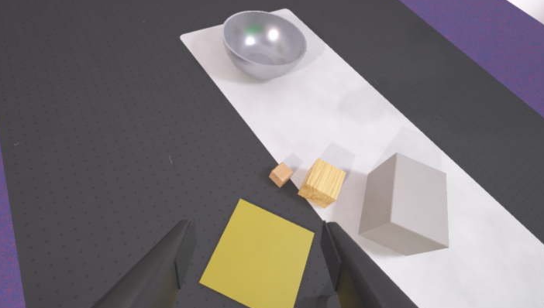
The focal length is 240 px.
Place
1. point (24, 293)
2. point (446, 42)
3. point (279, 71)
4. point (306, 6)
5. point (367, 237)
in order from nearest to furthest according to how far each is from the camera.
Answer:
point (24, 293) → point (367, 237) → point (279, 71) → point (306, 6) → point (446, 42)

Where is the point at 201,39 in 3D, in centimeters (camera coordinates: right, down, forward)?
(-12.5, -20.2, 42.6)

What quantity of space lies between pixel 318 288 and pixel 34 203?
0.315 metres

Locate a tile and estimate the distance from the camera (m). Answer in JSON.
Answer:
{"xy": [259, 261], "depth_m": 0.267}

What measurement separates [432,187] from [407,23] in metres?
0.499

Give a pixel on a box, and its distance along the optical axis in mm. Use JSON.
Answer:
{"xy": [406, 207], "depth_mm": 268}

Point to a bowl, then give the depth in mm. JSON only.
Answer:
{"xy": [263, 44], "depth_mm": 437}

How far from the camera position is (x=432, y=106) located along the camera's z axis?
1.535ft

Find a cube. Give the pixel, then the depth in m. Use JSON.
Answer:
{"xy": [280, 174], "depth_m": 0.306}

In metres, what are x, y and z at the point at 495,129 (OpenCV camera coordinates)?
(0.412, -0.045, 0.473)

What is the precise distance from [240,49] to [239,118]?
14.2cm

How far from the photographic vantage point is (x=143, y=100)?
339 mm

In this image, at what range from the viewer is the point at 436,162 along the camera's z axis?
40.0 cm

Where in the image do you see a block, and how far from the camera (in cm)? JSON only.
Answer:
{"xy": [321, 183], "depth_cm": 29.4}

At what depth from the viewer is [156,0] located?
17.89 inches

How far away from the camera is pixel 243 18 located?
0.405m

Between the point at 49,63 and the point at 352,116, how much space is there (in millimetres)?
462

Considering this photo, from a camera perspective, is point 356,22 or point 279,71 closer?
point 279,71

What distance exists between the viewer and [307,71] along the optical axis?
44.3 cm

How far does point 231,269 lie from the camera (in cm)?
25.7

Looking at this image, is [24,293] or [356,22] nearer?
[24,293]

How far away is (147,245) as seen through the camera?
0.252 m
